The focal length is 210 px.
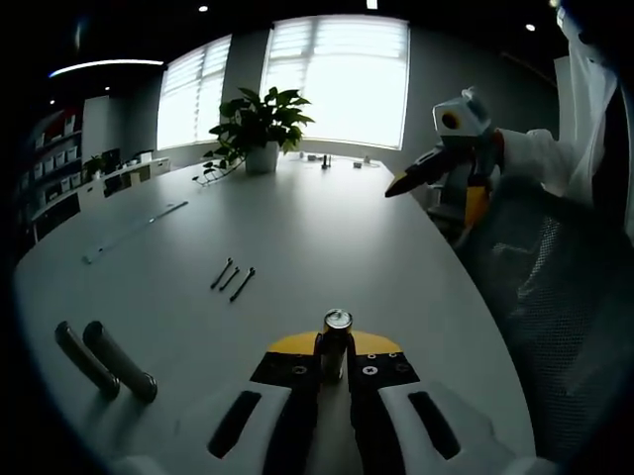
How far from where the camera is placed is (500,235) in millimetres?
242

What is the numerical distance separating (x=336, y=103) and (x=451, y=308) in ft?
8.194

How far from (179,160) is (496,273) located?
4048 mm

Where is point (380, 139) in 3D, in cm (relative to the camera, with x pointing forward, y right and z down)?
(215.6, 58.3, -118.5)

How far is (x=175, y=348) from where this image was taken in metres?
0.117

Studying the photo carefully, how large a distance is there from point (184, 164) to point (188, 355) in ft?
12.483

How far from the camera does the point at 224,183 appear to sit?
1.941 feet

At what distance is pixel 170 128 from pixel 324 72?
2838 millimetres

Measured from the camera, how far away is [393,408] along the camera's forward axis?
0.155ft

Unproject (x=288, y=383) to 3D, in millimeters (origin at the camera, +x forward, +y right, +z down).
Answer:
(63, -15, 52)

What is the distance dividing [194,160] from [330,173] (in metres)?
3.049

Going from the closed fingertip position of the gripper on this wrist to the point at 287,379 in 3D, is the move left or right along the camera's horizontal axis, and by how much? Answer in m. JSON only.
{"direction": "left", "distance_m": 0.019}

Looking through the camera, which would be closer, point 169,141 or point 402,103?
point 402,103

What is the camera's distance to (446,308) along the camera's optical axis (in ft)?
0.636

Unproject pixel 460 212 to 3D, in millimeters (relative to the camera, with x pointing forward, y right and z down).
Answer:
(1493, 1079, -248)

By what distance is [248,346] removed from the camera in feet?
0.454

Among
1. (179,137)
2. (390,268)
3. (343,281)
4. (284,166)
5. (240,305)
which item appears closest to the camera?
(240,305)

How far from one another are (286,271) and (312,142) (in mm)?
2377

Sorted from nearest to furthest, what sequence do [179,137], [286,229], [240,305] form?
[240,305] < [286,229] < [179,137]

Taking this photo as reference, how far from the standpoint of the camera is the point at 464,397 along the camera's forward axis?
0.102 m

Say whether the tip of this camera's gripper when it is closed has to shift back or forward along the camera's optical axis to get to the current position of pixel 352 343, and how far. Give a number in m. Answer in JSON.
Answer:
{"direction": "back", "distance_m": 0.023}

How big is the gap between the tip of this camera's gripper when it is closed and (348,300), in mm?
85

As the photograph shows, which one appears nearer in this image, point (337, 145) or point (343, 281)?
point (343, 281)

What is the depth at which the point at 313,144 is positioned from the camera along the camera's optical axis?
228.6 centimetres

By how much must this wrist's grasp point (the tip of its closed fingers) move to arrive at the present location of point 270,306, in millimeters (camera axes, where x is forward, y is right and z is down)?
(65, -58, 0)

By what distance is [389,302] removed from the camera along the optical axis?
0.200m
